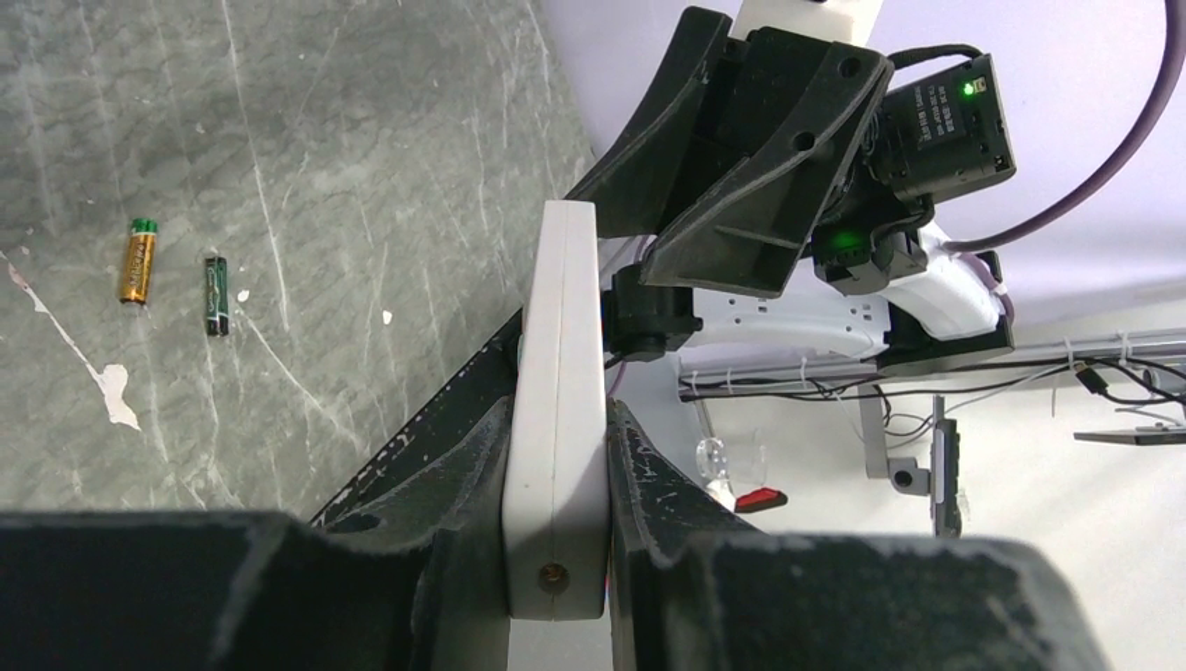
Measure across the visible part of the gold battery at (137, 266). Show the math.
True size ≈ 4.1 cm
Endpoints: (132, 301), (146, 219)
Size in the image = √((146 − 132)² + (301 − 219)²) = 83 px
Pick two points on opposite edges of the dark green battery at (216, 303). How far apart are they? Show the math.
True size ≈ 4.4 cm
Endpoints: (216, 256), (217, 336)
Size in the image = √((217 − 216)² + (336 − 256)²) = 80 px
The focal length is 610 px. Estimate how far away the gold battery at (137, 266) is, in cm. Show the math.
Distance = focal length × true size ÷ size in the image = 610 × 4.1 ÷ 83 = 30.1 cm
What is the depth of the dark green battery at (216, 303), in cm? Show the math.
Distance = focal length × true size ÷ size in the image = 610 × 4.4 ÷ 80 = 33.5 cm
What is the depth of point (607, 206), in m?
0.245
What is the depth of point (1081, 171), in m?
0.649
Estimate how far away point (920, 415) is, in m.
0.859
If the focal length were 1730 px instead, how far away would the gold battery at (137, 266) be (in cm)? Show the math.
Distance = focal length × true size ÷ size in the image = 1730 × 4.1 ÷ 83 = 85.5 cm
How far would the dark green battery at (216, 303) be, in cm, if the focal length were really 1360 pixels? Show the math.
Distance = focal length × true size ÷ size in the image = 1360 × 4.4 ÷ 80 = 74.8 cm
